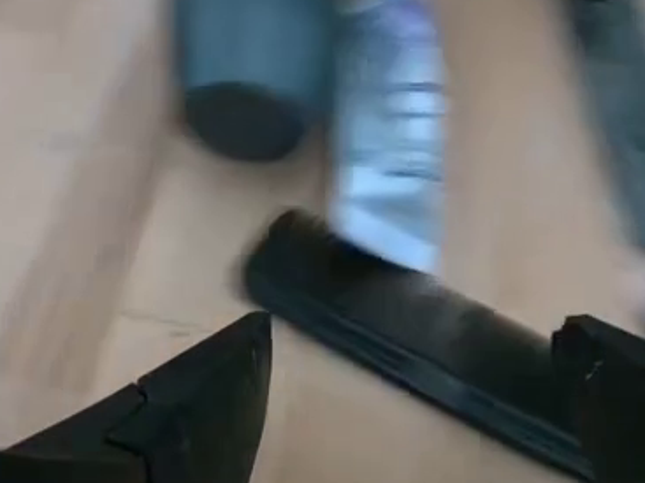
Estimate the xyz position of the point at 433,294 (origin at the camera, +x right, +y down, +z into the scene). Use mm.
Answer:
(30, 14, 151)

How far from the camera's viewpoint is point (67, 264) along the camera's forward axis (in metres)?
0.157

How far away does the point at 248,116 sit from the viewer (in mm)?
141

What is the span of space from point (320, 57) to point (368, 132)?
24 mm

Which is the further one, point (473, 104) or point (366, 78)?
point (473, 104)

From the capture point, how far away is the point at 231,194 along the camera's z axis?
0.164 meters

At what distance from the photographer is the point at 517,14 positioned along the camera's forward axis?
189mm

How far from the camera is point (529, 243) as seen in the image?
0.518 feet

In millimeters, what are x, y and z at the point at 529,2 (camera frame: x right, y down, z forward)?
(71, -82, 191)

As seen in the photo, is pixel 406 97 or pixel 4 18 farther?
pixel 4 18

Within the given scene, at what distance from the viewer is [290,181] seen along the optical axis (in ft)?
0.543

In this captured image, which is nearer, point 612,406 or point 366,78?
point 612,406

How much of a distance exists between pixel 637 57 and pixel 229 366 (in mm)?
171

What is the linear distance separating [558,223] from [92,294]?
12.9 centimetres

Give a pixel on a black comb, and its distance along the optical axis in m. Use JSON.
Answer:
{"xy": [406, 331], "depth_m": 0.146}

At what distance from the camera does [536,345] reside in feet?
0.477

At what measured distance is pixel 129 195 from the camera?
164 mm
